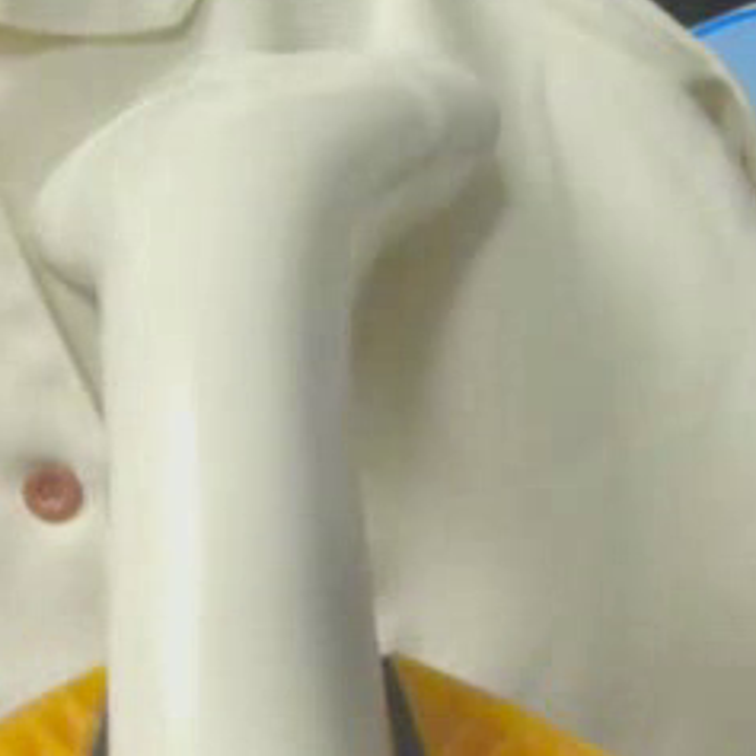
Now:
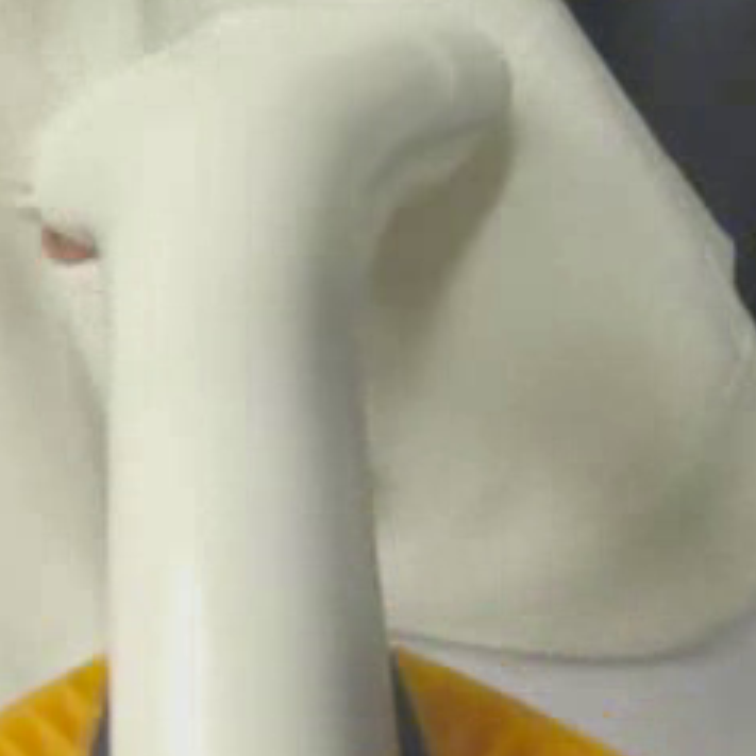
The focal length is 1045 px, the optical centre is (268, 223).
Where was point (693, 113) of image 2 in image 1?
out of view
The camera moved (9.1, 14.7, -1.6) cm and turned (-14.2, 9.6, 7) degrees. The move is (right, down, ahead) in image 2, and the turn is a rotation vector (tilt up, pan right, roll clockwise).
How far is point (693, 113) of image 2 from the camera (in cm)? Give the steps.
Same point in image 1: out of view, so can't triangulate
Estimated depth ≈ 67.1 cm
